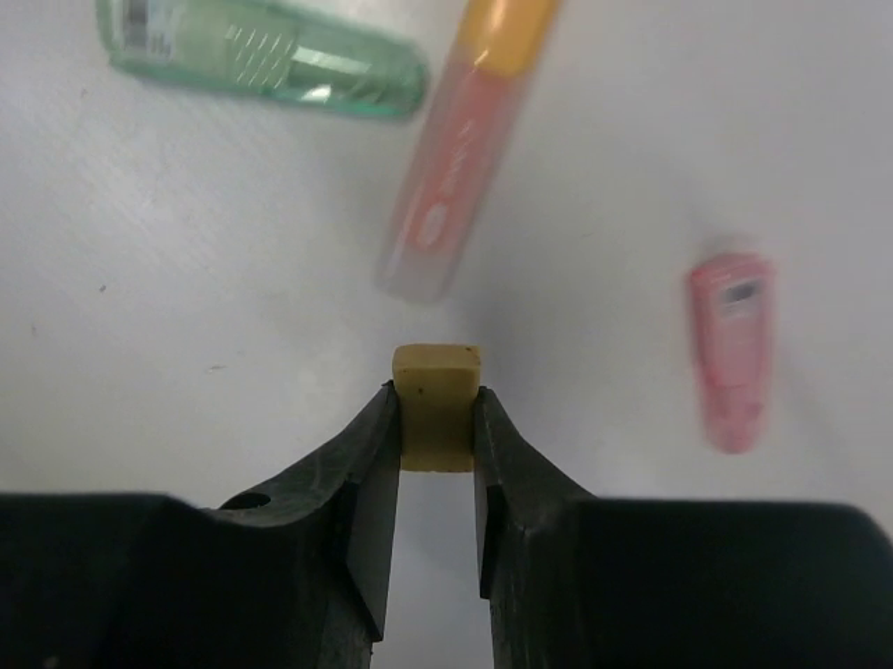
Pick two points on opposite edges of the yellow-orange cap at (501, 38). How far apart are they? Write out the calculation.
True span ≈ 2.4 cm
Opposite edges: (458, 38), (543, 38)
Span in the image = 543 − 458 = 85 px
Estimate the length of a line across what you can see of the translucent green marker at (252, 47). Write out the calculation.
True span ≈ 8.6 cm
Opposite edges: (98, 23), (429, 76)
Span in the image = √((429 − 98)² + (76 − 23)²) = 335 px
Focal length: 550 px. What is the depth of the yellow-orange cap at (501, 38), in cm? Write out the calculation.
Distance from the camera = focal length × true span ÷ span in the image = 550 × 2.4 ÷ 85 = 15.5 cm
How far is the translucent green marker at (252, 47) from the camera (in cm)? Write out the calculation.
Distance from the camera = focal length × true span ÷ span in the image = 550 × 8.6 ÷ 335 = 14.1 cm
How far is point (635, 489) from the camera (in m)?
0.24
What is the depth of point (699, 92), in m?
0.17
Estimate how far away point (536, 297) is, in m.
0.20
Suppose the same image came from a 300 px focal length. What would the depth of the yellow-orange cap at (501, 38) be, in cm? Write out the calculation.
Distance from the camera = focal length × true span ÷ span in the image = 300 × 2.4 ÷ 85 = 8.5 cm
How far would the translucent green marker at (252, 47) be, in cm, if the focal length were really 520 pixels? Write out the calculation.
Distance from the camera = focal length × true span ÷ span in the image = 520 × 8.6 ÷ 335 = 13.3 cm
